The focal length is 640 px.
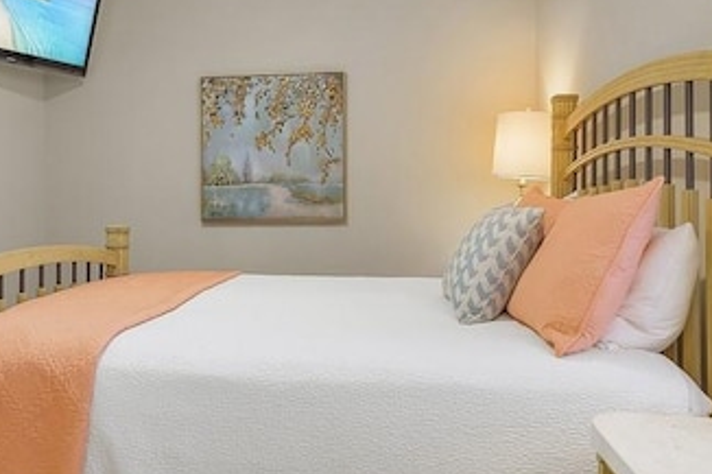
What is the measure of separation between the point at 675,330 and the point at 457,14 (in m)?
2.48

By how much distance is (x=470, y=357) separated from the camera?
1.53m

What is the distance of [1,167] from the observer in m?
3.36

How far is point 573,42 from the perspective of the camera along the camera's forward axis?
2945 millimetres

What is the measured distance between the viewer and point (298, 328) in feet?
5.90

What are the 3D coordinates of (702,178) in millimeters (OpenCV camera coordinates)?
(941, -171, 1894)

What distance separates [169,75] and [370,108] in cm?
124

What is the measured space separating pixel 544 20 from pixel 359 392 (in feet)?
8.72

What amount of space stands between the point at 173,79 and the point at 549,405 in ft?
10.1

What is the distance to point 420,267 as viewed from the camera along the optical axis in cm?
376

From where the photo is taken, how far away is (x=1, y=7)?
112 inches

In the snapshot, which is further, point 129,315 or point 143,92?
point 143,92

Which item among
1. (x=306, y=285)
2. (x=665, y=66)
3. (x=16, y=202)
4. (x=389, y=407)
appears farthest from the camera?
(x=16, y=202)

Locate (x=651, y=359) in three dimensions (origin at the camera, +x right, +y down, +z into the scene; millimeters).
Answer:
(657, 270, 1569)

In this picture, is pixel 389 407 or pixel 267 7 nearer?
pixel 389 407

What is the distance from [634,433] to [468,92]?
9.02ft

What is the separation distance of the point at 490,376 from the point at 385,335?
1.16 ft

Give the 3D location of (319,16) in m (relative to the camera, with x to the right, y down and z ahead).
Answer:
(-0.22, -1.29, 3.66)

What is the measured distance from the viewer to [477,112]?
3.66m

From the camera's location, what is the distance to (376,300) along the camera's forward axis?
2.29 meters

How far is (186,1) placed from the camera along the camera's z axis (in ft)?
12.2

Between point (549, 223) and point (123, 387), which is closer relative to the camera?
point (123, 387)

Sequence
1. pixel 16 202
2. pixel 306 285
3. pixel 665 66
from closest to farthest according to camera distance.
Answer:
pixel 665 66 < pixel 306 285 < pixel 16 202
